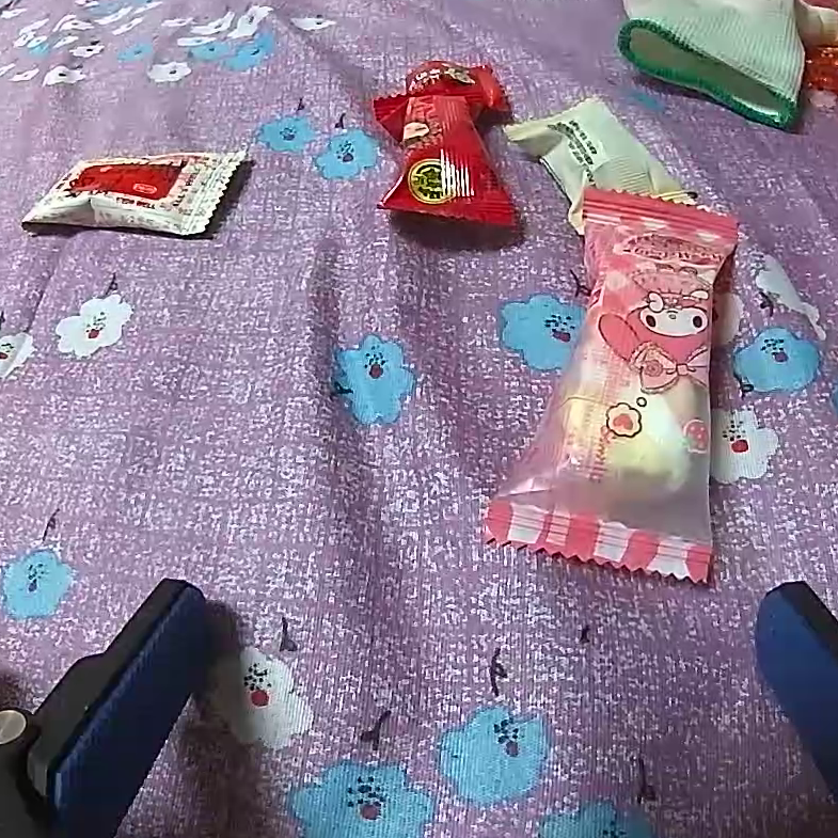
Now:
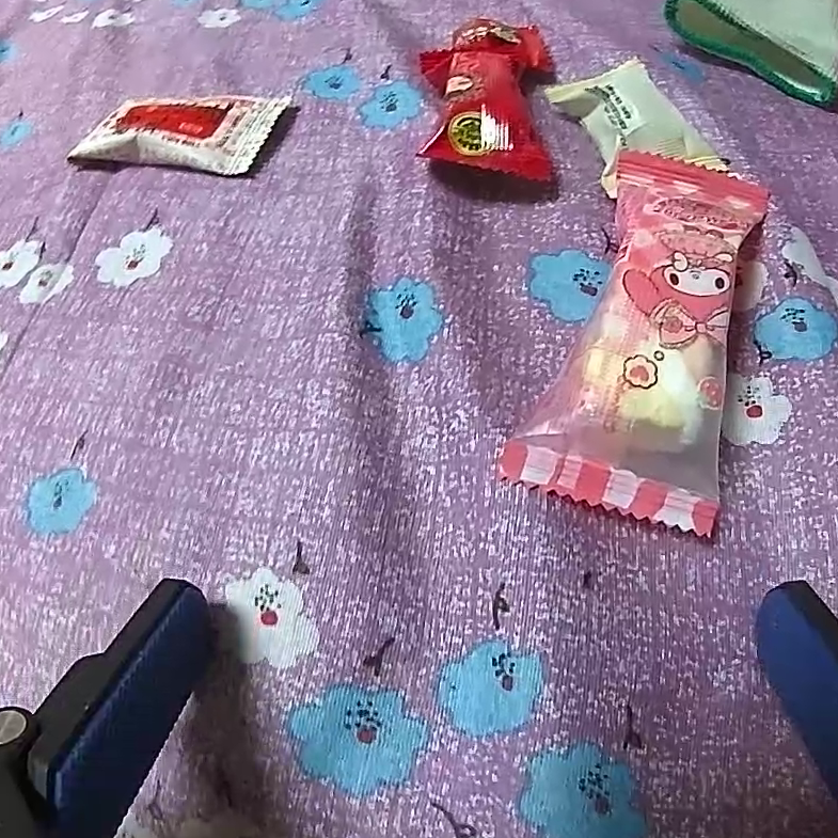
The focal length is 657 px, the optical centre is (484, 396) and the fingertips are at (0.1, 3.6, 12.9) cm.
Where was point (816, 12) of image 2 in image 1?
[770, 32]
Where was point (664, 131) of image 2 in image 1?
[629, 167]
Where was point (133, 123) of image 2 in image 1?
[87, 185]
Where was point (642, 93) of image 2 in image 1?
[605, 128]
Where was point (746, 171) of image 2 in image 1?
[714, 201]
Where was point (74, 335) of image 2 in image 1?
[38, 410]
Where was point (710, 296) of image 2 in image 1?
[689, 336]
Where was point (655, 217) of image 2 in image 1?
[627, 257]
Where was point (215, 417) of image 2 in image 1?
[188, 491]
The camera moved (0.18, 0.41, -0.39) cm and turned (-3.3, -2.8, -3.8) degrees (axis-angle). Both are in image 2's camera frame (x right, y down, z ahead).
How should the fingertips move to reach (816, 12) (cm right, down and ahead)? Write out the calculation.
Same point in image 1: (770, 32)
Lens distortion: too large to triangulate
Depth by eye: about 20.9 cm
Right of the camera: about 13.6 cm
Down from the camera: about -15.7 cm
Offset = (right, down, depth) - fingertips = (13.6, -15.7, 20.9) - (0.1, 3.6, 12.9) = (13.5, -19.3, 8.0) cm
Between the fingers? no
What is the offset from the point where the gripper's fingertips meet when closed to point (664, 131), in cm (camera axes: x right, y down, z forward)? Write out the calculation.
Same point in image 1: (629, 167)
Lens distortion: too large to triangulate
Depth by eye: about 16.7 cm
Right of the camera: about 5.0 cm
Down from the camera: about -7.4 cm
Offset = (right, down, depth) - fingertips = (5.0, -7.4, 16.7) - (0.1, 3.6, 12.9) = (4.9, -11.0, 3.8) cm
Between the fingers? no
